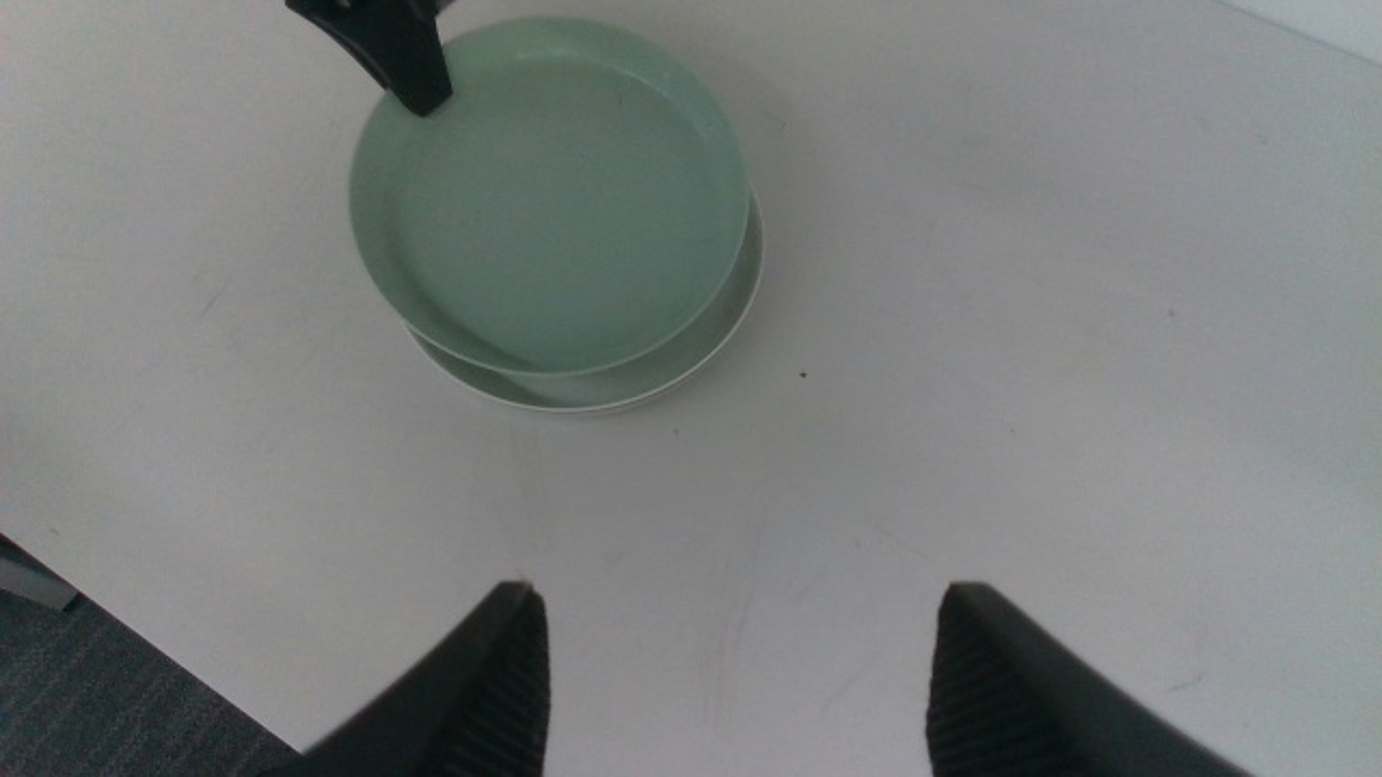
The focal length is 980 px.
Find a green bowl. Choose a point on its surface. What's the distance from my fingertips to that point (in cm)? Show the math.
Where the fingertips would meet: pixel (745, 646), depth ≈ 11.9 cm
Green bowl: pixel (549, 201), depth ≈ 49.5 cm
Ahead = object depth - fingertip depth = 49.5 - 11.9 = 37.6 cm
Right of the fingertips ≈ -7.8 cm
Down from the fingertips ≈ -12.5 cm
Straight-line distance = √(ahead² + right² + down²) = √(37.6² + (-7.8)² + (-12.5)²) = 40.4 cm
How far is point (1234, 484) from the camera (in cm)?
45.5
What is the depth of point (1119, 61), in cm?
55.9
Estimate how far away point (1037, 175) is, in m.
0.53
